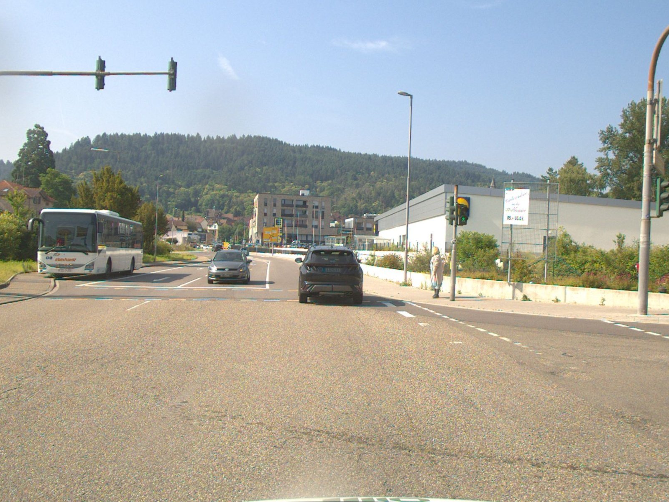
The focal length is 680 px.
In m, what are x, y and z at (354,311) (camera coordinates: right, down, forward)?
(0.52, 1.49, 17.59)

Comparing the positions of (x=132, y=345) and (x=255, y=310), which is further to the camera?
(x=255, y=310)

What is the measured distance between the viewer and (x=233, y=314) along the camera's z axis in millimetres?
15939

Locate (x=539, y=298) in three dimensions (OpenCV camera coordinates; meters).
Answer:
(6.32, 1.41, 20.75)

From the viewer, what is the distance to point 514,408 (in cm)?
690

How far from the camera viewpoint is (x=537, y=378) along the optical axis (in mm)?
8544

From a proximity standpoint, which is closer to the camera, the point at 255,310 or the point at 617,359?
the point at 617,359

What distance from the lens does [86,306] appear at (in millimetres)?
17676

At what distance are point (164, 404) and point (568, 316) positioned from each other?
12214mm

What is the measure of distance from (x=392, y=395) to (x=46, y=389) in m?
3.77

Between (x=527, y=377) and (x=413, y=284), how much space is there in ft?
67.2

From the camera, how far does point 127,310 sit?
54.6ft

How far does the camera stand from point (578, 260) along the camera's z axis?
44313 mm

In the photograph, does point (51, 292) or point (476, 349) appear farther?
point (51, 292)

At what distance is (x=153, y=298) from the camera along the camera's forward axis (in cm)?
2037

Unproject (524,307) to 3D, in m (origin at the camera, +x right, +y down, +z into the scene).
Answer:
(5.25, 1.49, 18.64)

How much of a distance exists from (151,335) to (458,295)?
13561 millimetres

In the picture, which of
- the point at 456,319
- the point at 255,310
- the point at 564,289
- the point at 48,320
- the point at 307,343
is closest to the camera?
the point at 307,343

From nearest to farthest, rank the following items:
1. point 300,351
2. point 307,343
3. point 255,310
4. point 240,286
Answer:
point 300,351
point 307,343
point 255,310
point 240,286

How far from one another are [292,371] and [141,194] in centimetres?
5434

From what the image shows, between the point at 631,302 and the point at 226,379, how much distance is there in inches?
542

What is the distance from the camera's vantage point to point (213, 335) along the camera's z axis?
1222cm

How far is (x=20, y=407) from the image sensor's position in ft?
21.3
